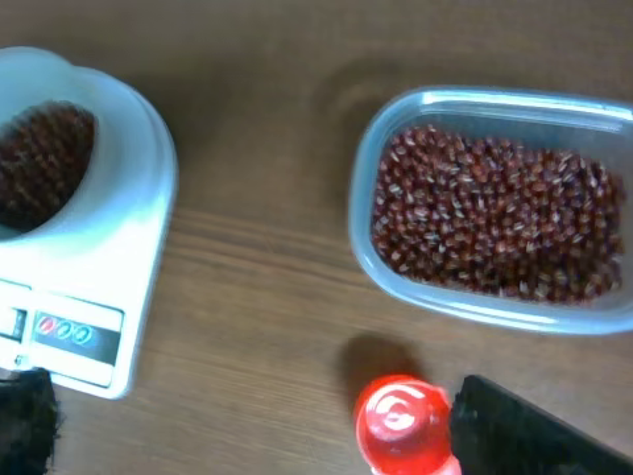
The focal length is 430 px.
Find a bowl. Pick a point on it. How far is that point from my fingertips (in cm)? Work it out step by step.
Where the fingertips would meet: at (259, 394), depth: about 9.5 cm
Bowl: at (599, 127), depth: about 22.2 cm
Ahead = object depth - fingertip depth = 22.2 - 9.5 = 12.7 cm
Right of the fingertips: about 17.8 cm
Down from the fingertips: about -9.2 cm
Distance = sqrt(ahead^2 + right^2 + down^2) = sqrt(12.7^2 + 17.8^2 + (-9.2)^2) = 23.7 cm
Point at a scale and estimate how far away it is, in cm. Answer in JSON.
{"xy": [45, 302], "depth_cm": 30.1}
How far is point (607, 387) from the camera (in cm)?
26.1
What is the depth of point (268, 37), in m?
0.333
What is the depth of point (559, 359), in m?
0.267
